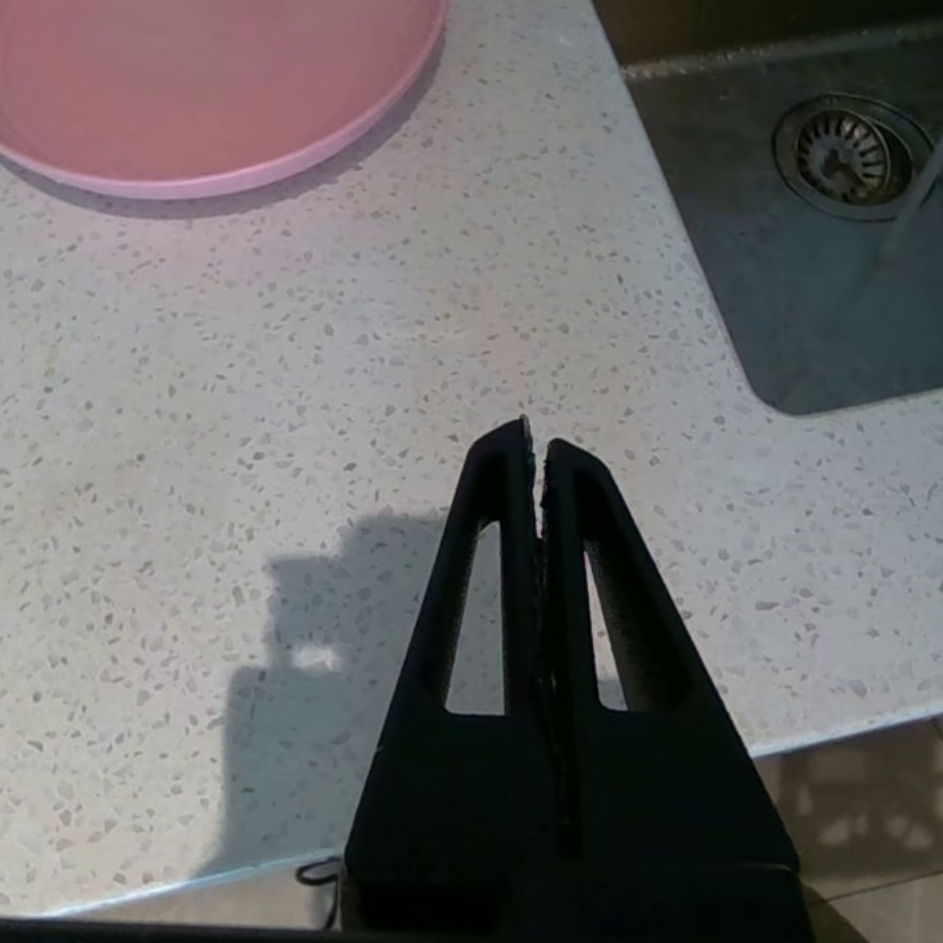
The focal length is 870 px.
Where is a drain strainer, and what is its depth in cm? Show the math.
Position in the image: (848, 144)
Edges: (784, 117), (905, 188)
Apparent span = √((905 − 784)² + (188 − 117)²) = 140 px
Real span ≈ 10.4 cm
Depth = focal length × real span / apparent span = 870 × 10.4 / 140 = 64.6 cm
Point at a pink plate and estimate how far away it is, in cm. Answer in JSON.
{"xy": [154, 98], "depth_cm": 34.5}
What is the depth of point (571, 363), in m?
0.298
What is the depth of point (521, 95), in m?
0.350
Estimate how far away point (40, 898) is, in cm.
23.2
